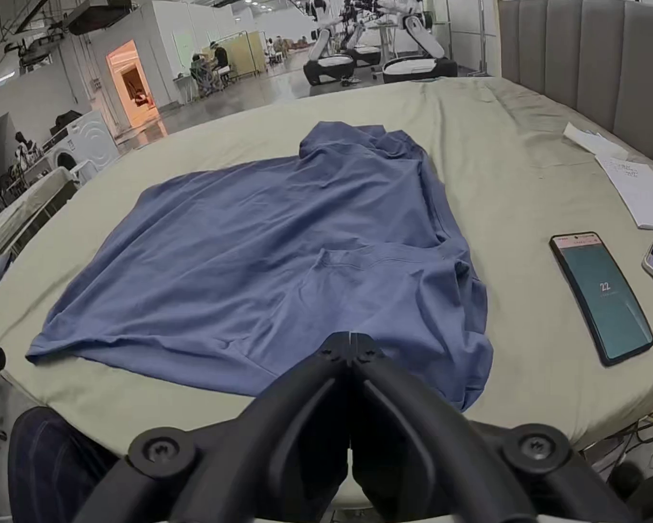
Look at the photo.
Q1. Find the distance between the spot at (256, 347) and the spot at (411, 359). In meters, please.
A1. Somewhere around 0.136m.

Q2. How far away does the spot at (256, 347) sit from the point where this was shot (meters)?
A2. Roughly 0.242m.

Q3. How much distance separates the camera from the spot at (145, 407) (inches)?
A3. It's roughly 8.7in from the lens.

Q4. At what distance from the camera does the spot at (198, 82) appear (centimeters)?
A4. About 534.9cm from the camera.

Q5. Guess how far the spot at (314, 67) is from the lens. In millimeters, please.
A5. Roughly 3120mm from the viewpoint.

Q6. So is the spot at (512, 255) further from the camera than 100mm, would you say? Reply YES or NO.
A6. YES

